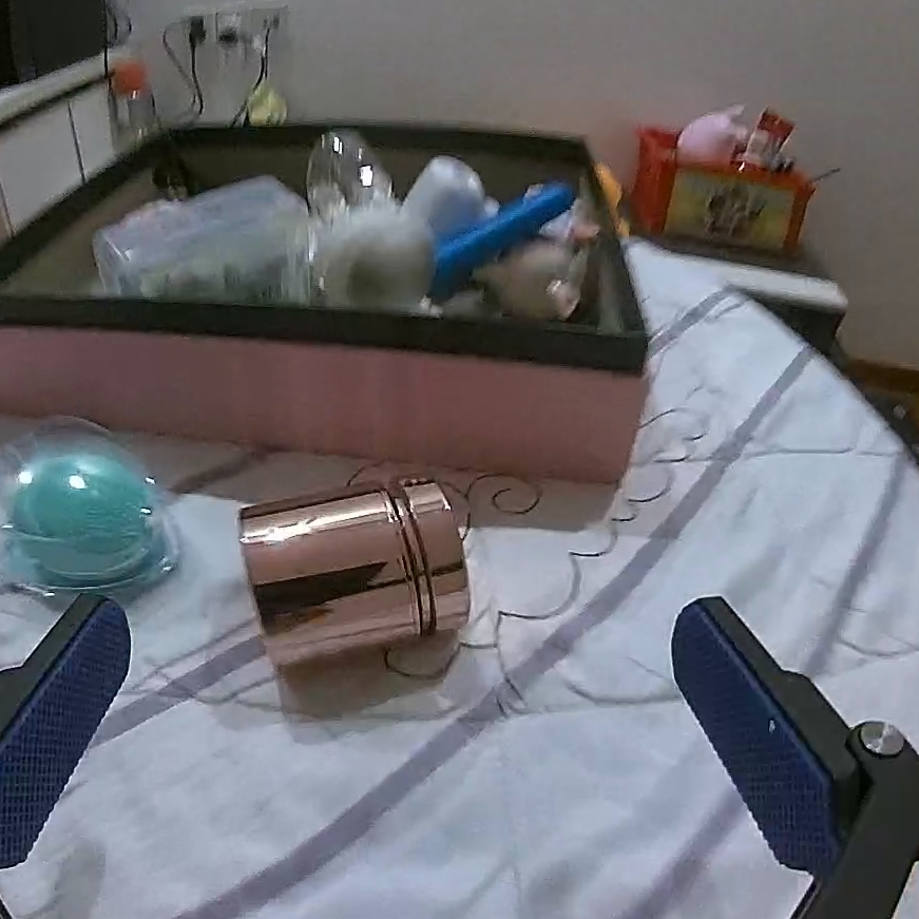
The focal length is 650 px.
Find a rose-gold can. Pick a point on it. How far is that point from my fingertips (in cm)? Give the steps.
Where the fingertips would meet: at (401, 597), depth ≈ 12.9 cm
Rose-gold can: at (347, 569), depth ≈ 14.8 cm
Ahead = object depth - fingertip depth = 14.8 - 12.9 = 1.9 cm
Right of the fingertips ≈ -1.2 cm
Down from the fingertips ≈ -0.1 cm
Distance = √(ahead² + right² + down²) = √(1.9² + (-1.2)² + (-0.1)²) = 2.2 cm
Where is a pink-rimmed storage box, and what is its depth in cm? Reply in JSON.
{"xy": [517, 397], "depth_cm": 20.1}
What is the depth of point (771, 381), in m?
0.257
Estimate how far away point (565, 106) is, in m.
1.164
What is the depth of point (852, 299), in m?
1.281
